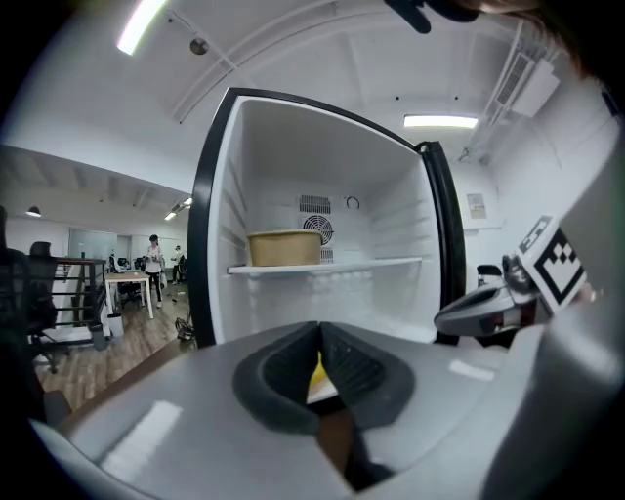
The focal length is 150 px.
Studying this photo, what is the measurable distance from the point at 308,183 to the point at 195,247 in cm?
34.2

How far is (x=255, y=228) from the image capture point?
340 mm

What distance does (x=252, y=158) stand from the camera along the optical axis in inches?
10.45

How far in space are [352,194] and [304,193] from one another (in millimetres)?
157

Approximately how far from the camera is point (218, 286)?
0.431ft

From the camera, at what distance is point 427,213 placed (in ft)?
0.882

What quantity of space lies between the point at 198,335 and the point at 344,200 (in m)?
0.447

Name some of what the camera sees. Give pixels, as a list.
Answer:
- corn (317, 378)

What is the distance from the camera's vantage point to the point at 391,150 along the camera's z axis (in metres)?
0.265

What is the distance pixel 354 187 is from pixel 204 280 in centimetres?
44.1

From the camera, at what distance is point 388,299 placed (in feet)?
1.229

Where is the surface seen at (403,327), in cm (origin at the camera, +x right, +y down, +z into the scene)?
(21.4, 19.0, 30.1)

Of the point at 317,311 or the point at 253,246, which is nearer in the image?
the point at 253,246

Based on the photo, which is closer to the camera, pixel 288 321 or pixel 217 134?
pixel 217 134

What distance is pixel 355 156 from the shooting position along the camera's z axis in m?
0.290

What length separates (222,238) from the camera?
146 mm

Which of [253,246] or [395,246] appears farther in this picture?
[395,246]

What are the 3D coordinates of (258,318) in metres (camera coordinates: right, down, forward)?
(-0.139, 0.170, 0.327)
